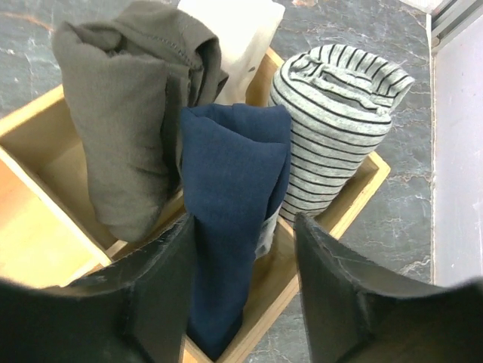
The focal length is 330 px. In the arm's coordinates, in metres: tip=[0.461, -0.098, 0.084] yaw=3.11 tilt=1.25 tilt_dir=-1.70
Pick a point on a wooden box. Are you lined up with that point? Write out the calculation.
Wooden box: pixel (16, 228)
Spot straight below the gripper: (245, 219)
Error right in the picture ≈ -0.115 m
Error up in the picture ≈ 0.003 m
Picture right, in the arm's axes = (cos(yaw), sin(yaw)) = (cos(3.11), sin(3.11)) = (-1.000, 0.032)
Picture up, in the arm's axes = (-sin(yaw), cos(yaw)) = (-0.032, -1.000)
Move = error right × picture right + error up × picture up = -0.115 × (-1.000, 0.032) + 0.003 × (-0.032, -1.000) = (0.115, -0.007) m
Goal = tip + move = (0.461, -0.098) + (0.115, -0.007) = (0.576, -0.105) m
Distance to move = √(0.115² + (-0.007)²) = 0.115 m
Lined up (within 0.02 m)? 0.115 ≥ 0.02, so no
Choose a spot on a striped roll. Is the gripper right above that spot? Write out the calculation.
Striped roll: pixel (340, 87)
Spot straight below the gripper: (245, 219)
Error right in the picture ≈ 0.046 m
Error up in the picture ≈ 0.068 m
Picture right, in the arm's axes = (cos(yaw), sin(yaw)) = (cos(3.11), sin(3.11)) = (-1.000, 0.032)
Picture up, in the arm's axes = (-sin(yaw), cos(yaw)) = (-0.032, -1.000)
Move = error right × picture right + error up × picture up = 0.046 × (-1.000, 0.032) + 0.068 × (-0.032, -1.000) = (-0.048, -0.067) m
Goal = tip + move = (0.461, -0.098) + (-0.048, -0.067) = (0.413, -0.165) m
Distance to move = √((-0.048)² + (-0.067)²) = 0.082 m
Lined up (within 0.02 m)? 0.082 ≥ 0.02, so no
